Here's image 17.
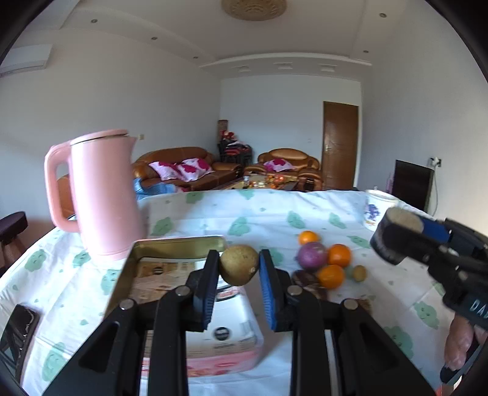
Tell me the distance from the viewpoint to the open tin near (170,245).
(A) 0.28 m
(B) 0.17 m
(A) 0.28 m

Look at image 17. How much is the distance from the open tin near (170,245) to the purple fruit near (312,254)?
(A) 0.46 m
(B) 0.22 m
(B) 0.22 m

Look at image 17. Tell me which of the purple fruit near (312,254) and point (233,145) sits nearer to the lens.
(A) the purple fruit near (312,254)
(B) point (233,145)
(A) the purple fruit near (312,254)

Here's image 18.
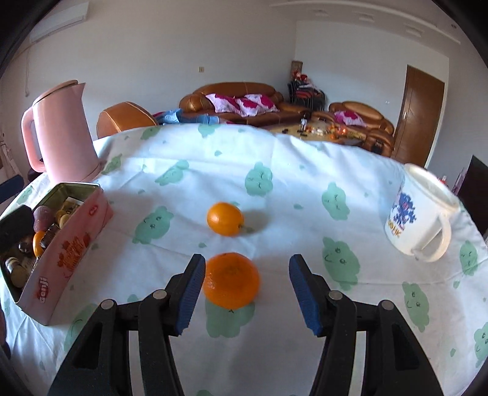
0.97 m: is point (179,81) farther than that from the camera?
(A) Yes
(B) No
(A) Yes

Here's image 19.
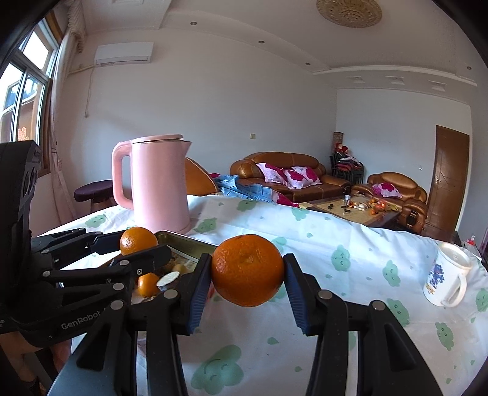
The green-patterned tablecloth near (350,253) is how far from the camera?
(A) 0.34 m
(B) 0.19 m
(A) 0.34 m

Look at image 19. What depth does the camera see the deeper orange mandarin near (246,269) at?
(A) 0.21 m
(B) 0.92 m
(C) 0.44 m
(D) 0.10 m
(D) 0.10 m

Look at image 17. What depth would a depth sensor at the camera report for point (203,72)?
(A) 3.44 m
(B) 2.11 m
(A) 3.44 m

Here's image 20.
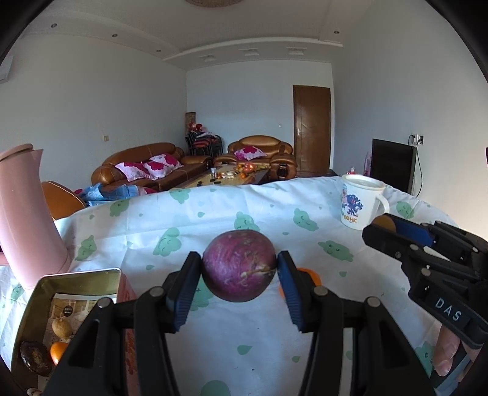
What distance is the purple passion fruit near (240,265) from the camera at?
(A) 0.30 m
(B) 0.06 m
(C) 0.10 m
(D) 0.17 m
(C) 0.10 m

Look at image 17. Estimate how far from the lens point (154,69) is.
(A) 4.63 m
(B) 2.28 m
(B) 2.28 m

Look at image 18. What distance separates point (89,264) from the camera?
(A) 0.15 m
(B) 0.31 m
(A) 0.15 m

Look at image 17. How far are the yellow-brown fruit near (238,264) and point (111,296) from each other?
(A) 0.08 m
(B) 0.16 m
(B) 0.16 m

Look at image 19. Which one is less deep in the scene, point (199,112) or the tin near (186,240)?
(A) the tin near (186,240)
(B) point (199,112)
(A) the tin near (186,240)

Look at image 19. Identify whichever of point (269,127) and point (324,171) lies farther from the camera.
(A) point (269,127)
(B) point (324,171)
(B) point (324,171)

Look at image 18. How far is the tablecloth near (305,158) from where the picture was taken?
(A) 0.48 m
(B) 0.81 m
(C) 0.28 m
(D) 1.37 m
(C) 0.28 m

